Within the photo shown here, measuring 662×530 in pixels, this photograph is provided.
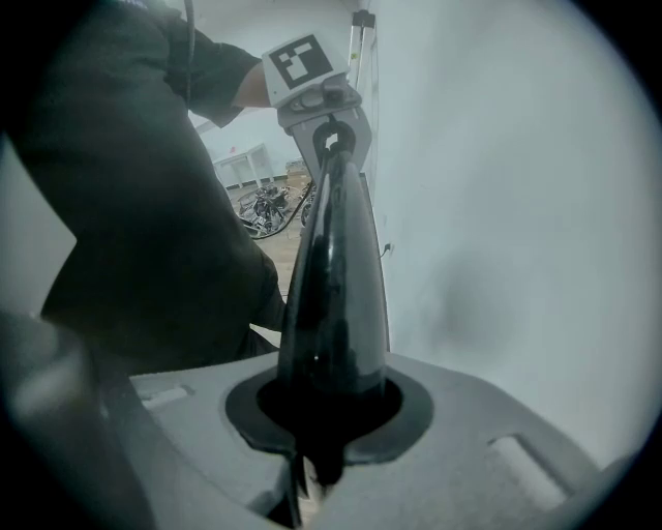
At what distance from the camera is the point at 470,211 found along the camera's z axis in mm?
248

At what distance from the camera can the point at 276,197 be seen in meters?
1.820

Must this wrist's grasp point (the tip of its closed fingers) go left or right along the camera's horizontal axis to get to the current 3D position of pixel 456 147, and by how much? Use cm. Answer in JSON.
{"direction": "right", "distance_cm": 28.8}

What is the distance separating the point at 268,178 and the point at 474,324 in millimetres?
3021

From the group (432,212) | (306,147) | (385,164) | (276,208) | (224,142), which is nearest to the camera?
(306,147)

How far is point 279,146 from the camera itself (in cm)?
204.3

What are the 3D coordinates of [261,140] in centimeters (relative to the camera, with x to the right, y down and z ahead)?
(-114.9, -201.7, 193.1)

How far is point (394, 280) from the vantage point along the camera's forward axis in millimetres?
874

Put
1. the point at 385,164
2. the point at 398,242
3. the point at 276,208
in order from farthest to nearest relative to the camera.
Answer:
the point at 276,208, the point at 385,164, the point at 398,242

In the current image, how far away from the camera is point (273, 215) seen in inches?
61.83

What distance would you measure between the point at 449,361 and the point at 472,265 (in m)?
0.241

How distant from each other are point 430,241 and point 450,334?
278 mm

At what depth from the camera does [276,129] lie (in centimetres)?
183.7

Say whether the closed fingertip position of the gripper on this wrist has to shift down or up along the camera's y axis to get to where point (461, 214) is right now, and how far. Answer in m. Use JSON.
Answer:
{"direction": "up", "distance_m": 0.169}

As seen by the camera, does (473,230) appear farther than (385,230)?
No

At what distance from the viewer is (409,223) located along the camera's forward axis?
0.616m

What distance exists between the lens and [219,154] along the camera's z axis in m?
1.978

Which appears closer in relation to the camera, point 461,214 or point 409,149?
point 461,214

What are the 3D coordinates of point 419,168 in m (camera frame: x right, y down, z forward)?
(0.305, -0.351, 0.456)

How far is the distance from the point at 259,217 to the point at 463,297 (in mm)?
1877

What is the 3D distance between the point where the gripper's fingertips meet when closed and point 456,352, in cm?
36.5

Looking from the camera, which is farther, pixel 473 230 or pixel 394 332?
pixel 394 332

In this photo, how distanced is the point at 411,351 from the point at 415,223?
0.515 metres

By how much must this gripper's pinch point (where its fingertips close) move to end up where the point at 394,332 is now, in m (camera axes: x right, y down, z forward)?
(0.357, 0.324, 0.710)

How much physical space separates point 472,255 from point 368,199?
1.789 meters

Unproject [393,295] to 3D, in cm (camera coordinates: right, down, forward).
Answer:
(36.0, 17.1, 88.6)

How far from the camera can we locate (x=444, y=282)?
0.363 m
